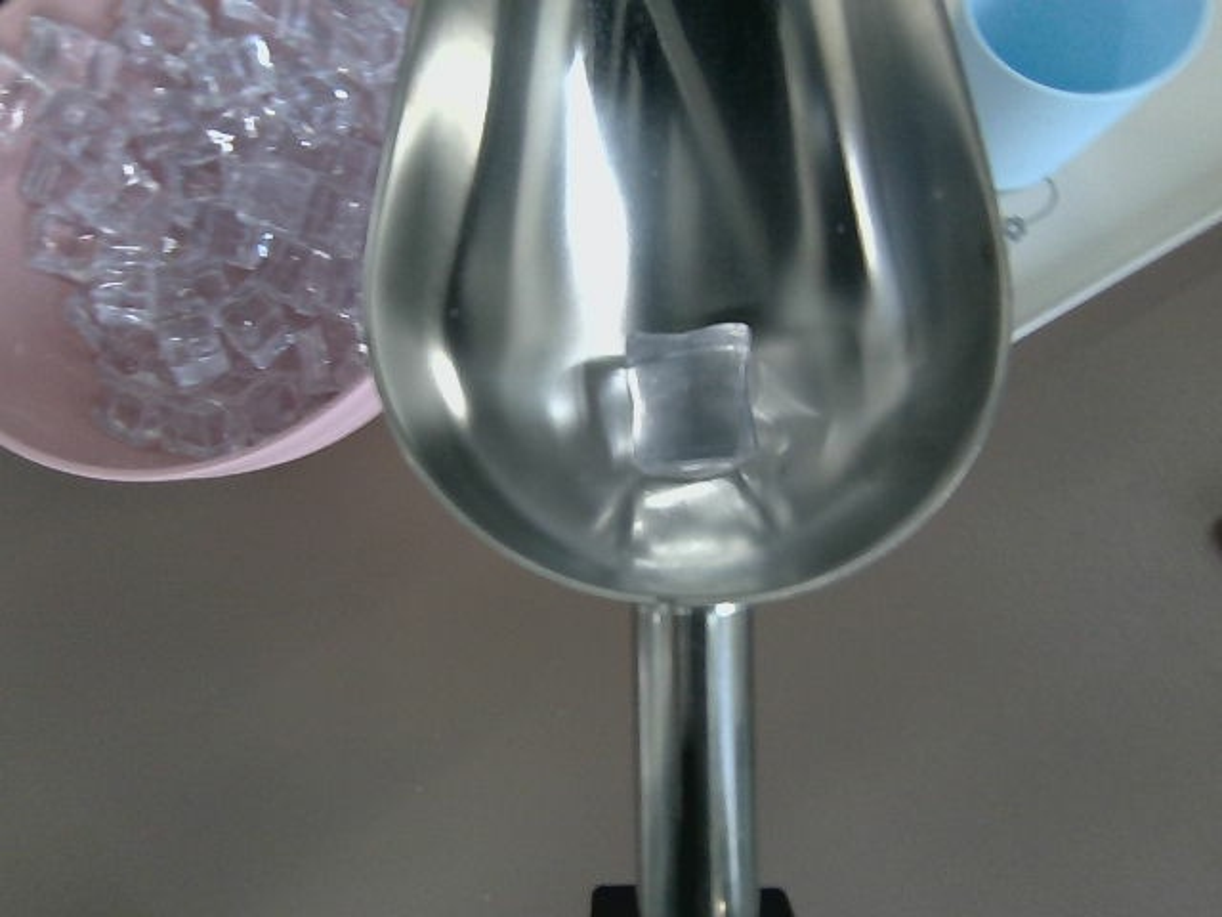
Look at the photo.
Determine the physical width of the ice seen at <694, 425>. Tell me briefly. Answer: Around 1.8 cm, I'd say.
What's the as-the-crow-flies distance from the ice seen at <694, 425> to the scoop seen at <690, 310>? Answer in a sentence. Answer: The distance is about 2.2 cm.
From where this photo was taken, how far away is the ice seen at <694, 425>? Tell me briefly. Answer: 13.8 cm or so.
